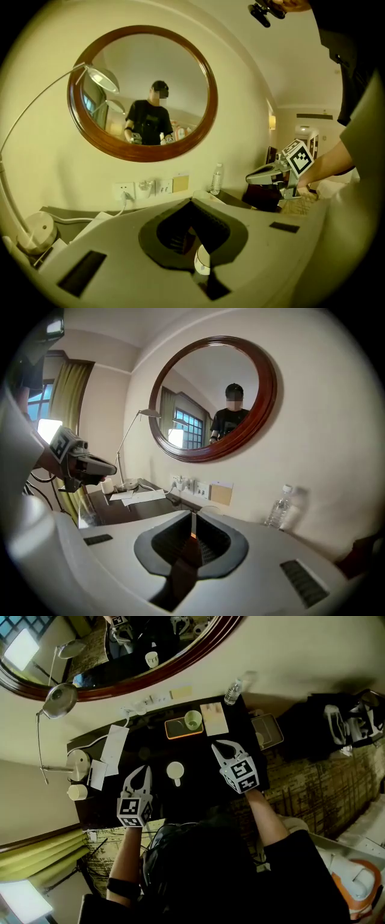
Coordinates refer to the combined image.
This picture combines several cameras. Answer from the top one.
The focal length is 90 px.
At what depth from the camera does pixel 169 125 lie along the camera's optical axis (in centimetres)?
41.5

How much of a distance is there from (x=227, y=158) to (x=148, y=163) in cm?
61.6

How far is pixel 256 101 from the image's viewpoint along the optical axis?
1.060 meters

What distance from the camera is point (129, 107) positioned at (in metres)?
0.313

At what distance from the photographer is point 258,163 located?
1329 mm

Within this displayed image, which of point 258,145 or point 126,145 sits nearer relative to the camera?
point 126,145

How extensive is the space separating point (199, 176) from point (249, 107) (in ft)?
3.325

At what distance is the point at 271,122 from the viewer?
164.3 centimetres

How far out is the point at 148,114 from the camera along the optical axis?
0.359 meters

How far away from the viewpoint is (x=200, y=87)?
48.7 centimetres

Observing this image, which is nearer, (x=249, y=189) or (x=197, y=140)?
(x=197, y=140)

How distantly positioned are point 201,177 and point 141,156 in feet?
1.303

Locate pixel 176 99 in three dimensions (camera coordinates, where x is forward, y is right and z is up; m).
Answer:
(0.419, -0.064, 0.267)

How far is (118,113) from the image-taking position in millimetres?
292

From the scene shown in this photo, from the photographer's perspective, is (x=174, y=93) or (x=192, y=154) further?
(x=192, y=154)

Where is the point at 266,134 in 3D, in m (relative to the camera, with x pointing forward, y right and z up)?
(1.476, 1.534, 0.357)

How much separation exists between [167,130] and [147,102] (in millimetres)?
159
